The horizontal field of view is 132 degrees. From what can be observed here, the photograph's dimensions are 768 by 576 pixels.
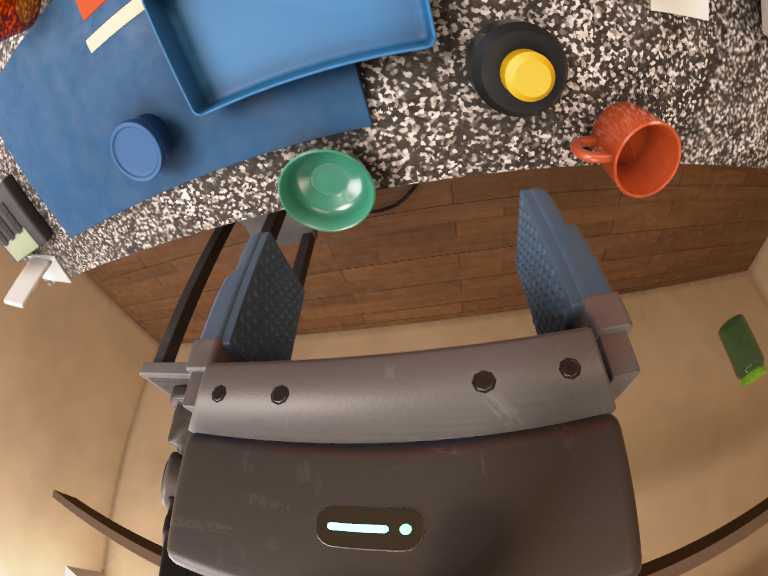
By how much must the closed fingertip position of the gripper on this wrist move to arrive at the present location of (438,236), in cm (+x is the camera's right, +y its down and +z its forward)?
(22.4, -20.0, 124.8)

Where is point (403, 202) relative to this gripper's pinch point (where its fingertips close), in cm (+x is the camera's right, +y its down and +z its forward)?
(6.9, -31.2, 112.1)

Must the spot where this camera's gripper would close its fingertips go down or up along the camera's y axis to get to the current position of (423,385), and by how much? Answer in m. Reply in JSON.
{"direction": "down", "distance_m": 0.036}

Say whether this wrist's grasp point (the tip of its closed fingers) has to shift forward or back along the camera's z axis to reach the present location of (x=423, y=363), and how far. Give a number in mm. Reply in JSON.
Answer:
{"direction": "back", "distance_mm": 64}

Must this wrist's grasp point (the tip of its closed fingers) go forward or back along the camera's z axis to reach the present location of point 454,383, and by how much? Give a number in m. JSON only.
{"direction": "back", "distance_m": 0.068}

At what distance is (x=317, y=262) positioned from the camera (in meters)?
1.513

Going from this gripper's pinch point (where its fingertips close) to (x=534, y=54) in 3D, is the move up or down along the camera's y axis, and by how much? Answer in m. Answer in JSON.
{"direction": "up", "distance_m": 0.162}

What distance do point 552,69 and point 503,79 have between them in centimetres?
4.2

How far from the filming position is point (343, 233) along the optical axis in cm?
137.8

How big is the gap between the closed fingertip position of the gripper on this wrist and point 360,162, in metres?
0.200

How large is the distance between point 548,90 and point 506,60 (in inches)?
1.63

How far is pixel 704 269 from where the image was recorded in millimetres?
1428

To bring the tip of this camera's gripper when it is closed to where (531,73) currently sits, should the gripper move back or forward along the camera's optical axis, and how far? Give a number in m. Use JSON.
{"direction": "forward", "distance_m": 0.072}

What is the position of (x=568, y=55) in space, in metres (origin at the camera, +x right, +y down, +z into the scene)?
(0.172, -0.217, 0.224)

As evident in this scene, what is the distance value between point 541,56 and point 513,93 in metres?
0.040

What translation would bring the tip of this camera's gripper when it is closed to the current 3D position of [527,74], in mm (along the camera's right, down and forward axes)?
(105, -148, 74)

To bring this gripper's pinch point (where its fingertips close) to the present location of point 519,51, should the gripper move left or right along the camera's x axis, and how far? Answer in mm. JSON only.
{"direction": "right", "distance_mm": 100}

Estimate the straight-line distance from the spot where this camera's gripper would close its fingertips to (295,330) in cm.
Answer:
5.6

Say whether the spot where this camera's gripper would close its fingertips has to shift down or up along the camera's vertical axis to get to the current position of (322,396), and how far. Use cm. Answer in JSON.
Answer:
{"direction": "down", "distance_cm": 3.9}

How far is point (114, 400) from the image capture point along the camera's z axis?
1680 mm
